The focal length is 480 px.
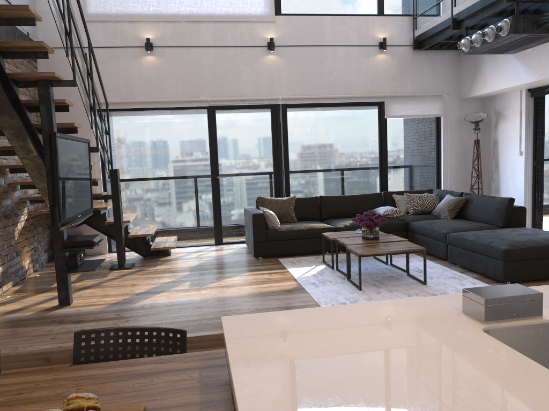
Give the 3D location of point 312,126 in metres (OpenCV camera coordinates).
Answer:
(0.57, -1.32, 7.20)

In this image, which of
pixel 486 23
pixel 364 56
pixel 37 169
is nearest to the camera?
pixel 37 169

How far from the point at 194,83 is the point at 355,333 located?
19.5ft

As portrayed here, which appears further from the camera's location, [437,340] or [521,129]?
[521,129]

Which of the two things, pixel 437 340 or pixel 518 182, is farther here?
pixel 518 182

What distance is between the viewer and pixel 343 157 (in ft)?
24.1

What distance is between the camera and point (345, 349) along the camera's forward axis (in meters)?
1.31

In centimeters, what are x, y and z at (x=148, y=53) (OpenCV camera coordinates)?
(-176, -222, 662)

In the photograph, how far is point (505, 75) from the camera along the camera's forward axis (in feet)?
20.8

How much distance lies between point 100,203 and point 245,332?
566cm

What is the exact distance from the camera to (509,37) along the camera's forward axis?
17.3 feet

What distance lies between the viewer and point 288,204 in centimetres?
652

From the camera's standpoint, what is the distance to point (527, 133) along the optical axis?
6.64m

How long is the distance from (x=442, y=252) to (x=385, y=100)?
2883 millimetres

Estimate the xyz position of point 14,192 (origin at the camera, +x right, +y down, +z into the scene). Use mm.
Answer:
(-2898, -222, 5293)

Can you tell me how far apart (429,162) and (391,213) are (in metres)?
1.72

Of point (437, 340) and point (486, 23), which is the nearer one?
point (437, 340)

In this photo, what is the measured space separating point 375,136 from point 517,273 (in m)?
3.59

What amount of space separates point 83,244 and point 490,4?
511cm

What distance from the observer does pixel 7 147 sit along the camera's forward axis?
4.66 m

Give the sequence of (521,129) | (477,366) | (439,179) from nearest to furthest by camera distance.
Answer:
(477,366)
(521,129)
(439,179)

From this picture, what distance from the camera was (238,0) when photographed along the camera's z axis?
22.1 feet

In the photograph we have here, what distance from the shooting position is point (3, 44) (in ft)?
11.9
